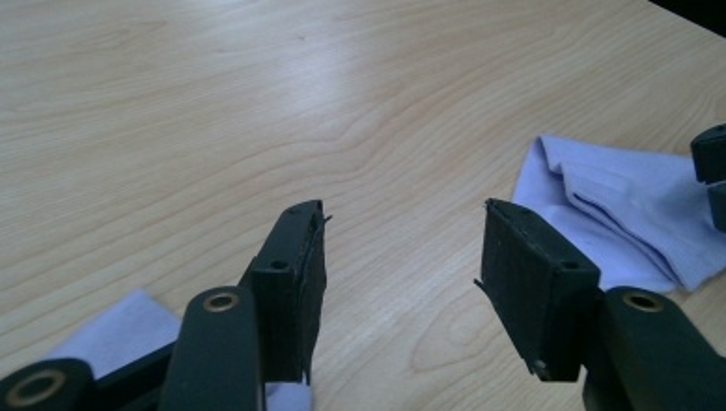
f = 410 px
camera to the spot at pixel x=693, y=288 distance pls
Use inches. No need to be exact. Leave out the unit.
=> 7
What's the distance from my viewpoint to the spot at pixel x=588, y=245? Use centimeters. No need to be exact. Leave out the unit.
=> 19
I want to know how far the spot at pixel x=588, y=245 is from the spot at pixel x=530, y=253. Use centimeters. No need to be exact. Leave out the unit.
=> 14
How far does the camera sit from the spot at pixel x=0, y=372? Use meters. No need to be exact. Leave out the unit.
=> 0.14
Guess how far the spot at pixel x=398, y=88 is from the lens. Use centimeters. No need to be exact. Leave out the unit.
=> 26
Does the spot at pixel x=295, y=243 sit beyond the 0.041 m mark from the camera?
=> Yes
